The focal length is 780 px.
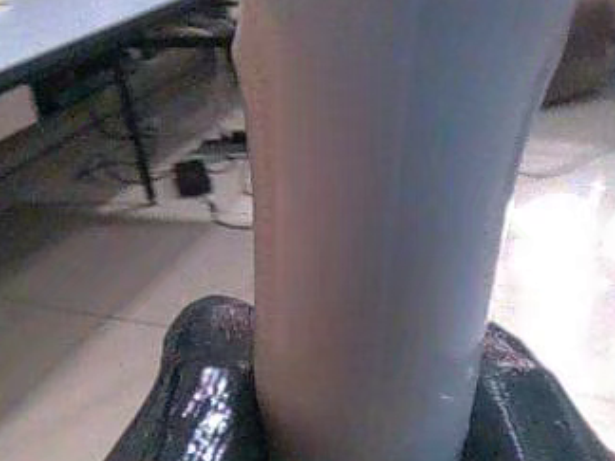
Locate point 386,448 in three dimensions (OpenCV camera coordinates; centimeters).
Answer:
(0.7, 1.9, 6.6)

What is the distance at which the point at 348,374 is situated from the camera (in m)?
0.062

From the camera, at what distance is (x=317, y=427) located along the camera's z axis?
0.213 feet

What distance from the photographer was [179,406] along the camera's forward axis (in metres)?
0.069

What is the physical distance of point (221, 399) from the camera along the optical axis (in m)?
0.069

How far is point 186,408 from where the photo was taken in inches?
2.68

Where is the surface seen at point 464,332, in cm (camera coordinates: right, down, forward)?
(1.3, 0.9, 6.4)

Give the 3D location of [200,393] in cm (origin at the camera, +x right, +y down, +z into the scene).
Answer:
(-1.0, 1.5, 6.9)

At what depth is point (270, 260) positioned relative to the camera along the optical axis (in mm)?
63

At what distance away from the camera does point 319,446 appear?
6.6 cm

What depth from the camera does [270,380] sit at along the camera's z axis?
66mm

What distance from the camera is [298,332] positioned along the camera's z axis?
62 millimetres
